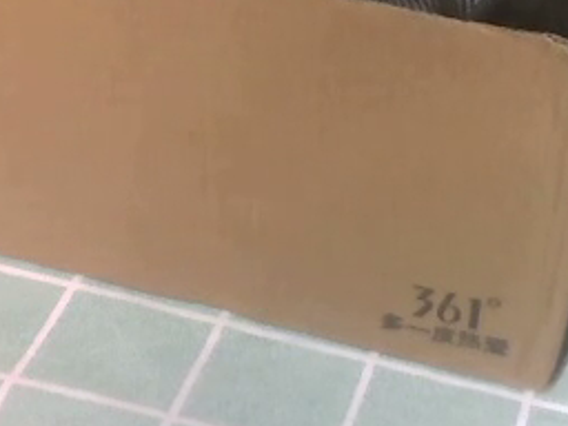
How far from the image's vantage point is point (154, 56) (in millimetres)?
352

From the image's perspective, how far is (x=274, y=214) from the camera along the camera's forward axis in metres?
0.379

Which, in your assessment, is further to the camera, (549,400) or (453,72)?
(549,400)

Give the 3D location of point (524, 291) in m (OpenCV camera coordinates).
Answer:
(0.067, 0.022, 0.372)

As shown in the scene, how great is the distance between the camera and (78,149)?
385 millimetres

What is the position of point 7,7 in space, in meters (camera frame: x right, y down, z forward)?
(-0.070, -0.053, 0.357)

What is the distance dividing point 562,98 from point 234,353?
144mm

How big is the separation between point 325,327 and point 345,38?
112 mm

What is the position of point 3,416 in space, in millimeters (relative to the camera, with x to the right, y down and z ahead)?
(-80, 58, 401)

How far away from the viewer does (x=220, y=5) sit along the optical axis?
335 mm

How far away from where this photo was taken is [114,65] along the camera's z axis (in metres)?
0.358

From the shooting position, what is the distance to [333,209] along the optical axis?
0.371m

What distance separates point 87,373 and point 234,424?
48 mm

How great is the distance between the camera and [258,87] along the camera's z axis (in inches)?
13.72

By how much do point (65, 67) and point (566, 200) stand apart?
0.447 ft

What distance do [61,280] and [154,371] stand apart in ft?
0.162

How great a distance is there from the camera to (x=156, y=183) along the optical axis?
38.5cm

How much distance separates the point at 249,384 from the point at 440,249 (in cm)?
7.7

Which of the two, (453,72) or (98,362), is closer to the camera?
(453,72)

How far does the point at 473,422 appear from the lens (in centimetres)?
39.3

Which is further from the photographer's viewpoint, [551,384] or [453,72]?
[551,384]
